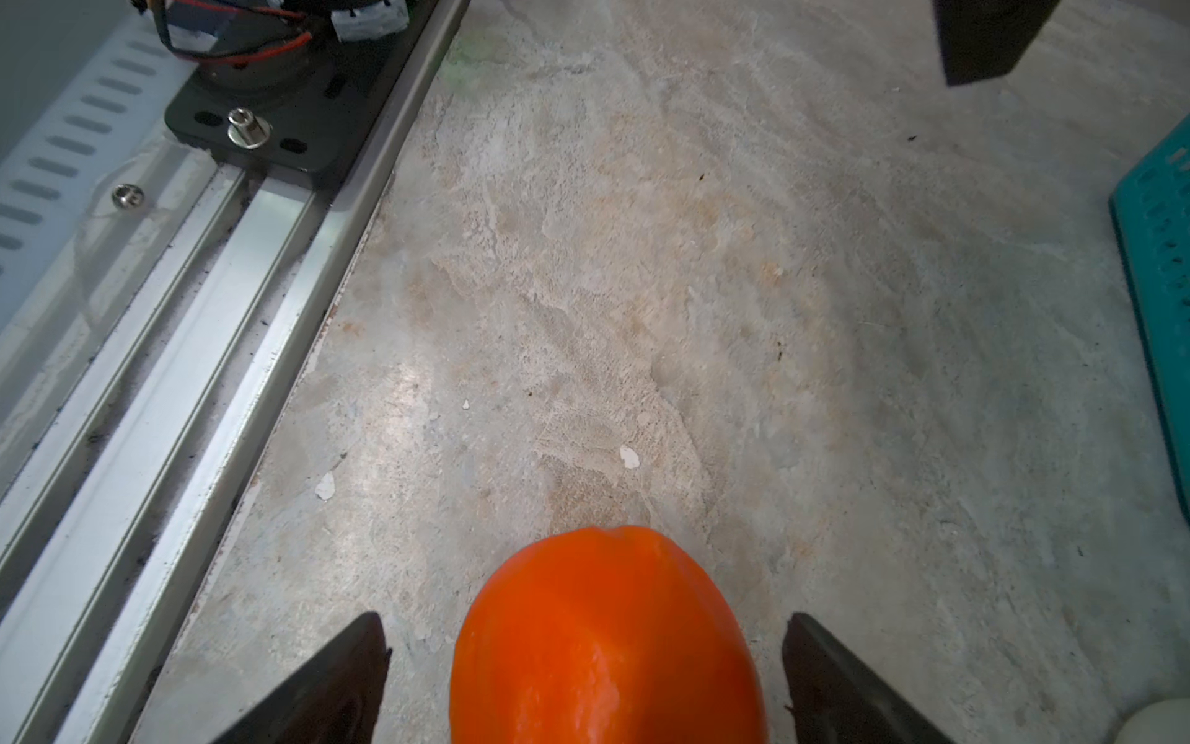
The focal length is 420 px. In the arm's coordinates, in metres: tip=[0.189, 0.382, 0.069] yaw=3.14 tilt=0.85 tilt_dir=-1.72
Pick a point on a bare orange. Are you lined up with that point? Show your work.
Bare orange: pixel (605, 658)
Where the gripper would land if lowered vertically: (579, 632)
Error right in the picture ≈ 0.001 m
Error up in the picture ≈ -0.001 m
Picture right, in the arm's axes = (cos(yaw), sin(yaw)) = (cos(3.14), sin(3.14)) = (-1.000, 0.002)
Picture up, in the arm's axes = (-sin(yaw), cos(yaw)) = (-0.002, -1.000)
Move = error right × picture right + error up × picture up = 0.001 × (-1.000, 0.002) + (-0.001) × (-0.002, -1.000) = (-0.001, 0.001) m
Goal = tip + move = (0.189, 0.382) + (-0.001, 0.001) = (0.188, 0.383) m
Length of the move = √((-0.001)² + 0.001²) = 0.001 m
Lined up (within 0.02 m)? 0.001 < 0.02, so yes
